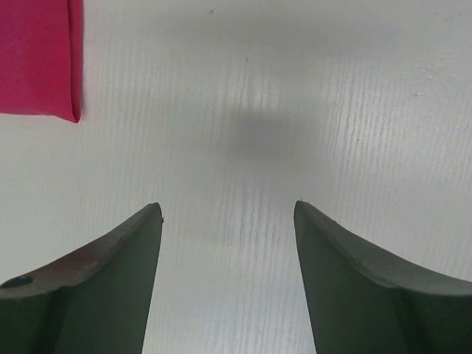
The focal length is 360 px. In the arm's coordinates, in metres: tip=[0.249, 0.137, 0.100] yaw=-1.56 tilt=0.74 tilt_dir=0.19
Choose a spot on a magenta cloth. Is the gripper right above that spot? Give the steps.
Magenta cloth: at (6, 14)
Spot straight below the gripper: (251, 167)
Offset right in the picture ≈ -0.157 m
Offset up in the picture ≈ 0.099 m
Picture right, in the arm's axes = (cos(yaw), sin(yaw)) = (cos(-1.56), sin(-1.56)) = (0.011, -1.000)
Picture up, in the arm's axes = (-sin(yaw), cos(yaw)) = (1.000, 0.011)
Move = offset right × picture right + offset up × picture up = -0.157 × (0.011, -1.000) + 0.099 × (1.000, 0.011) = (0.097, 0.158) m
Target = tip + move = (0.249, 0.137) + (0.097, 0.158) = (0.346, 0.295) m
Length of the move = √(0.097² + 0.158²) = 0.185 m
Lined up (within 0.02 m)? 0.185 ≥ 0.02, so no
